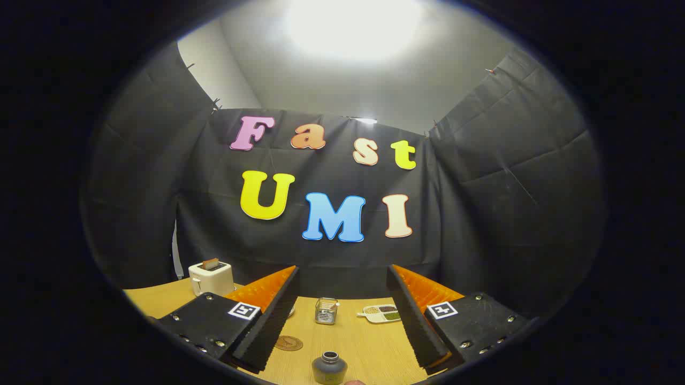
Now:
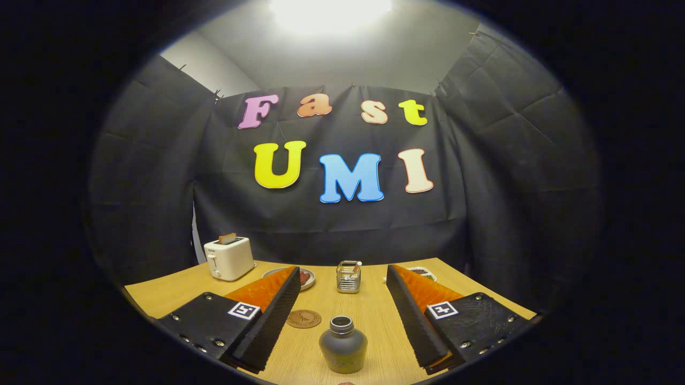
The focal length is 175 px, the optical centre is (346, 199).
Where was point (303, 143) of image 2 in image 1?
[292, 177]
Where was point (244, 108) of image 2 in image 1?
[239, 127]
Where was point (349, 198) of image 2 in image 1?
[330, 237]
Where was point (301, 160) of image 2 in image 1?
[287, 194]
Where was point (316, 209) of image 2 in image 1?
[297, 245]
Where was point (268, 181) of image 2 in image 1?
[253, 211]
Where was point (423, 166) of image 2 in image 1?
[404, 212]
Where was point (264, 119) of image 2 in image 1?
[256, 143]
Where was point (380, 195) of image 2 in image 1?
[360, 237]
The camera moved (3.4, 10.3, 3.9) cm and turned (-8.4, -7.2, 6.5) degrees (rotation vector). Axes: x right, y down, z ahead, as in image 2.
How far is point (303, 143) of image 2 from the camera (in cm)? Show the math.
Same point in image 1: (292, 177)
Lens distortion: too large to triangulate
Depth by eye ≈ 92.7 cm
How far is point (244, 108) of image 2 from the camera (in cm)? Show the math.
Same point in image 1: (239, 127)
Lens distortion: too large to triangulate
Depth by eye ≈ 99.6 cm
